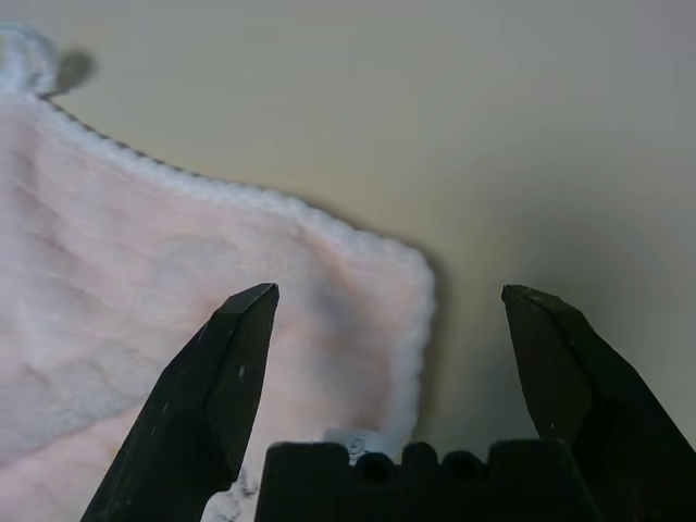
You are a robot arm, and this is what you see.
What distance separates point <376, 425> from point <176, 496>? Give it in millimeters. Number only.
90

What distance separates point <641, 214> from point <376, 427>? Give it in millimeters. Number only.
126

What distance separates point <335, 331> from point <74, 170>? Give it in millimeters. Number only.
128

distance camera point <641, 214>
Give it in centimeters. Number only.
16.0

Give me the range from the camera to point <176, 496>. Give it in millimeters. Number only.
73

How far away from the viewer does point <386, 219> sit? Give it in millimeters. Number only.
167

